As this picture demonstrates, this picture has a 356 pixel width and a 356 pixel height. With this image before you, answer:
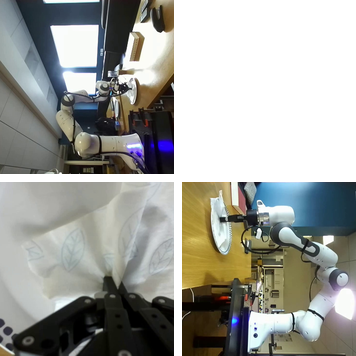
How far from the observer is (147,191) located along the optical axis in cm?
15.0

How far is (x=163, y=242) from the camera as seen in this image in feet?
0.55

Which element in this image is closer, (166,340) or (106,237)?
(166,340)

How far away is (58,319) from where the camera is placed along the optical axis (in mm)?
100

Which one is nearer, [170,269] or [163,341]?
[163,341]

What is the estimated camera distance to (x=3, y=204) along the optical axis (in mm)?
140

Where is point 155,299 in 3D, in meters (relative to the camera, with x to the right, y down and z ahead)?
(0.047, 0.021, 0.125)

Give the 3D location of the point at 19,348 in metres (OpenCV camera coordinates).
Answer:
(-0.030, 0.036, 0.078)

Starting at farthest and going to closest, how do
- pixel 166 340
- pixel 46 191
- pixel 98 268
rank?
pixel 98 268, pixel 46 191, pixel 166 340

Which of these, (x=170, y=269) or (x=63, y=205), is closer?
(x=63, y=205)

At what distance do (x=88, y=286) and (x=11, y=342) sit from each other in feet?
0.31

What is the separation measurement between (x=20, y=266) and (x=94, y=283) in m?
0.07

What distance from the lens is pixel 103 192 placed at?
5.92 inches

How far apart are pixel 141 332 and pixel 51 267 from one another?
0.10 metres

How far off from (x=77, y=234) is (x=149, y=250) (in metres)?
0.07

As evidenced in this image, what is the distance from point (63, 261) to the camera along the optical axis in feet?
0.53

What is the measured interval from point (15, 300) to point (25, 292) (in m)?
0.01

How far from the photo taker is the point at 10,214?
143 millimetres

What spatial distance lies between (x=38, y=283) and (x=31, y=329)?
7.7 centimetres

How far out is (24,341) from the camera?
83 millimetres

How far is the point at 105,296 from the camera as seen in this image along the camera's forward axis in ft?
0.43

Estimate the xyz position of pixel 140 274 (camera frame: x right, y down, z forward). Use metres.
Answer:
(0.050, 0.005, 0.169)

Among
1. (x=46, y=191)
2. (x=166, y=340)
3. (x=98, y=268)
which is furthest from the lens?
(x=98, y=268)
